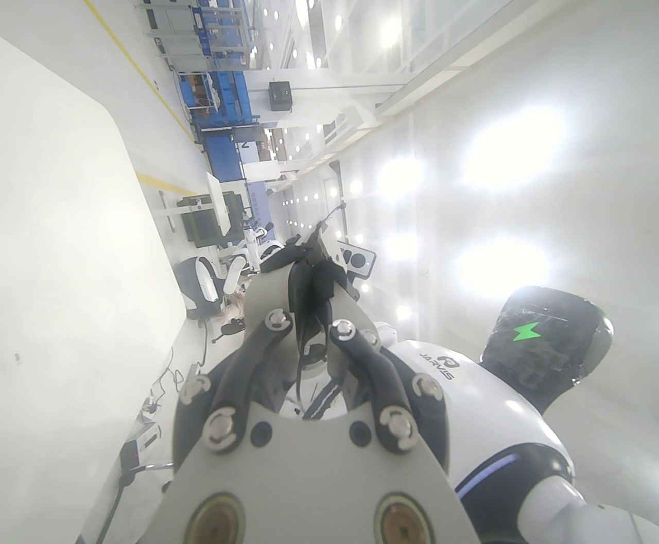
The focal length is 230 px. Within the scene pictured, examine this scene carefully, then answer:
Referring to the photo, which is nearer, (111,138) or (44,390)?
(44,390)

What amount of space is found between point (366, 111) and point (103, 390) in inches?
220.81

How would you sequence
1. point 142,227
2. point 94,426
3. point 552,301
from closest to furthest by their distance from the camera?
1. point 94,426
2. point 552,301
3. point 142,227

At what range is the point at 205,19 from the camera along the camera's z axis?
3881 millimetres

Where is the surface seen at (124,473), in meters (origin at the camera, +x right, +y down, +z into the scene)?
(-0.989, 1.043, 1.182)

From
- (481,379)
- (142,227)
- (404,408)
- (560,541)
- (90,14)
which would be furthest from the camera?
(90,14)

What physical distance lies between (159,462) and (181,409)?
1.98 meters

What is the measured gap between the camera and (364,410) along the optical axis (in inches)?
2.74

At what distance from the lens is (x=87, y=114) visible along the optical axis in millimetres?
486

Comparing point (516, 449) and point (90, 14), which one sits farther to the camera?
point (90, 14)

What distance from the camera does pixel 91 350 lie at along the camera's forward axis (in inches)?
13.65

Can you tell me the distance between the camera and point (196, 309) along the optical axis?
8.487 ft

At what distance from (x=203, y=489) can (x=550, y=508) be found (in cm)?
45.8

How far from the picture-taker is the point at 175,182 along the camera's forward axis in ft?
10.93

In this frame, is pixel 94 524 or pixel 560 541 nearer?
pixel 560 541

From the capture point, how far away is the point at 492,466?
12.13 inches

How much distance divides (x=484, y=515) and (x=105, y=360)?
0.59 meters

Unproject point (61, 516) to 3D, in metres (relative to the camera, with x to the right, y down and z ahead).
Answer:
(-0.280, 0.270, 0.251)

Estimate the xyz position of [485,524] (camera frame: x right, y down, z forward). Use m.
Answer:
(0.223, 0.336, 0.303)

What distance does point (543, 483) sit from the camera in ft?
0.98

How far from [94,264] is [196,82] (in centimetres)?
591.7

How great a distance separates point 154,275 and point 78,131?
32.6 centimetres

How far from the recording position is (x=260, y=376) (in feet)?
0.27
